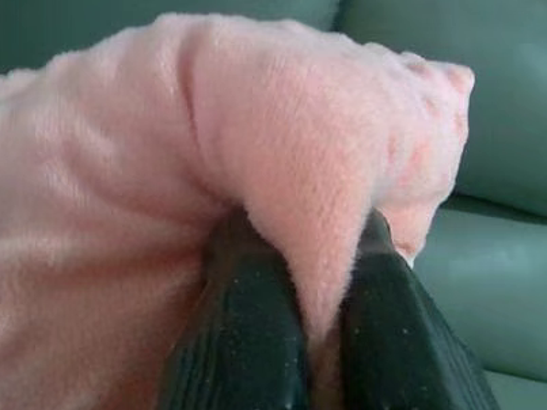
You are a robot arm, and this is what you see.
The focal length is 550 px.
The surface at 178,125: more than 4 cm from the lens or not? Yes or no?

Yes

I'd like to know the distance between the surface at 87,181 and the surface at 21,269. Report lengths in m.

0.019

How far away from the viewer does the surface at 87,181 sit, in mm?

97

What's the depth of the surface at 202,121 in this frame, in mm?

89

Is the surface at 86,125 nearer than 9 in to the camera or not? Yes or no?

Yes

